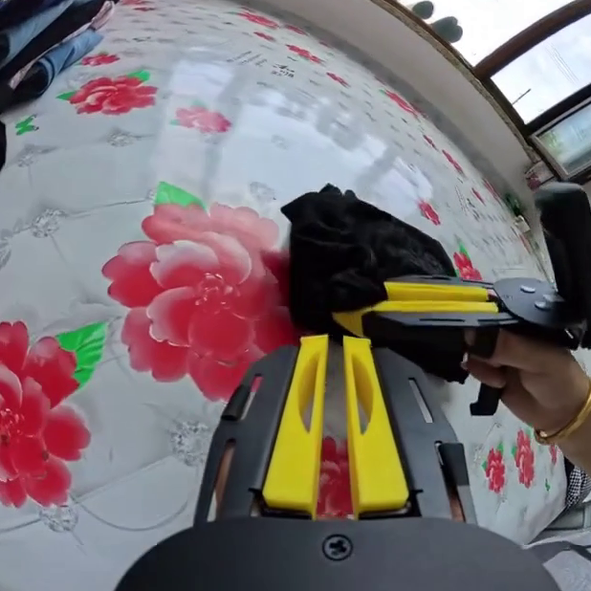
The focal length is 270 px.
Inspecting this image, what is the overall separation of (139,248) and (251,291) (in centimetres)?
10.5

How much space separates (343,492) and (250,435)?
0.559ft

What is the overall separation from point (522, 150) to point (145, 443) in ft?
6.963

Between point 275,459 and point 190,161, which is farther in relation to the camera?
point 190,161

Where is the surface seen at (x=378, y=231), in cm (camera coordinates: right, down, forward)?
(8.9, -7.2, 28.5)

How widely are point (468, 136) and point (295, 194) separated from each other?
1.669 metres

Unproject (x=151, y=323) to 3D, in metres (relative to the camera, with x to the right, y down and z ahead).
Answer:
(-0.109, 0.018, 0.190)

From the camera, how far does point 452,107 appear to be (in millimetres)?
1190

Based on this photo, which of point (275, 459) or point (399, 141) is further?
point (399, 141)

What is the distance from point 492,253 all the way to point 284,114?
0.694 metres

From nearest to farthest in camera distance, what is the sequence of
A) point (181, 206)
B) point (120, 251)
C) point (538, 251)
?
point (120, 251) < point (181, 206) < point (538, 251)

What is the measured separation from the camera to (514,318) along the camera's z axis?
0.130 m

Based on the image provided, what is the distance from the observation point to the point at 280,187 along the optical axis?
12.85 inches

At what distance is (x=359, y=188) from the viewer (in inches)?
16.42

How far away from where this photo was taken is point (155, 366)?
0.177m

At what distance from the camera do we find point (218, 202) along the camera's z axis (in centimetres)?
27.2

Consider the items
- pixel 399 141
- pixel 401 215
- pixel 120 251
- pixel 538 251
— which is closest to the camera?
pixel 120 251

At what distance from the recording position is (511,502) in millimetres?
260

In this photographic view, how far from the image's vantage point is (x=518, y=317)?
5.02 inches

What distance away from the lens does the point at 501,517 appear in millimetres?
237

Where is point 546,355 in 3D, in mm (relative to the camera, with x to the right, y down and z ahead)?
(159, 33, 118)

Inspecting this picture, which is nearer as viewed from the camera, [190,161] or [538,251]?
[190,161]

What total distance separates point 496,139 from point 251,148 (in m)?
1.746
